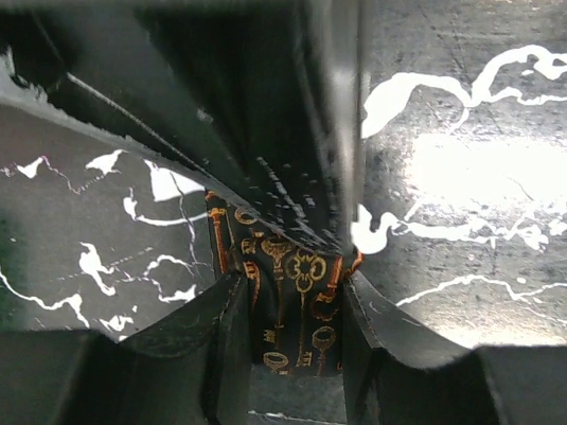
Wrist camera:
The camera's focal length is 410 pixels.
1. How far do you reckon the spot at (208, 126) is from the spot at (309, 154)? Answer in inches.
Approximately 0.8 inches.
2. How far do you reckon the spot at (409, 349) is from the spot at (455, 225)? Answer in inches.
Approximately 3.3 inches.
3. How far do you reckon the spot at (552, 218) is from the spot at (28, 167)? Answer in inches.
Approximately 8.0 inches.
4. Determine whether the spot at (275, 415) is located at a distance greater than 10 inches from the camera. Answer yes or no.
No.
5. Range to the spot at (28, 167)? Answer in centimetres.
Approximately 17.5 centimetres.
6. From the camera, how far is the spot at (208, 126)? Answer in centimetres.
Approximately 7.5 centimetres.
